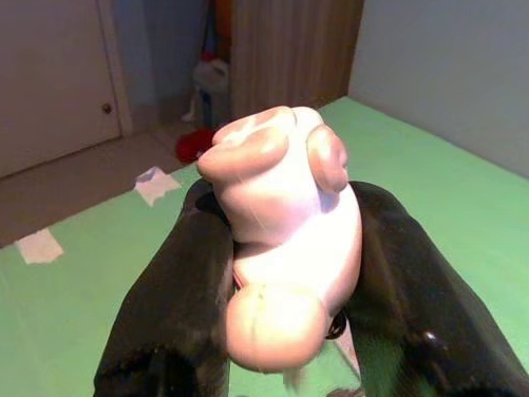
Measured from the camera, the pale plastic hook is 7.2 centimeters away.
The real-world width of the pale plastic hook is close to 2.2 centimeters.
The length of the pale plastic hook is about 4.4 centimeters.
